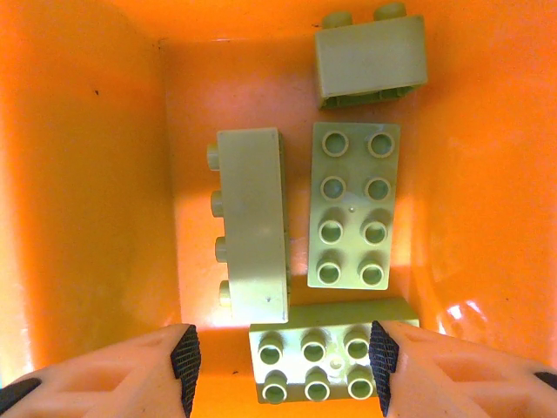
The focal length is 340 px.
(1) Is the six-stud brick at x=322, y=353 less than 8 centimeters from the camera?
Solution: no
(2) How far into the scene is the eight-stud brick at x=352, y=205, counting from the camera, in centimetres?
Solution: about 12.5 centimeters
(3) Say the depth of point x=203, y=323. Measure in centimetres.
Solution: about 14.8 centimeters
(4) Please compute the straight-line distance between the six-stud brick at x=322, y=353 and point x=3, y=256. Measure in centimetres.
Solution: about 10.1 centimeters
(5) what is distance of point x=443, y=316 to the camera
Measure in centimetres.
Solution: about 12.0 centimeters
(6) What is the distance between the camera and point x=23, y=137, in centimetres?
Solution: about 6.6 centimeters
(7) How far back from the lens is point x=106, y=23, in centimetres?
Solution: about 9.3 centimeters
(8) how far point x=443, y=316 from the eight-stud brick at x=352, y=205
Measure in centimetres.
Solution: about 5.1 centimeters
